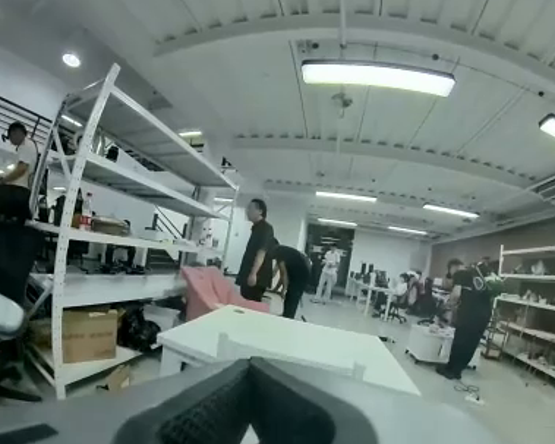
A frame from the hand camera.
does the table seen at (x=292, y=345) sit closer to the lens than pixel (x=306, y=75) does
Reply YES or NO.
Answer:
YES.
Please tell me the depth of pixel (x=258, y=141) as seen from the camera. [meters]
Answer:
3.57 m.
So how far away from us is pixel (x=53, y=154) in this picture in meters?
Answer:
1.01 m.
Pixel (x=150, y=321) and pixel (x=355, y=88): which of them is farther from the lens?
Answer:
Pixel (x=355, y=88).
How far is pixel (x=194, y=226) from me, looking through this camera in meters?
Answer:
2.88 m.
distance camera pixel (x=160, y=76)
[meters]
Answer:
1.98 m.
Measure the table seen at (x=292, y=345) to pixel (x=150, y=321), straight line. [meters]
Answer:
1.36 m.
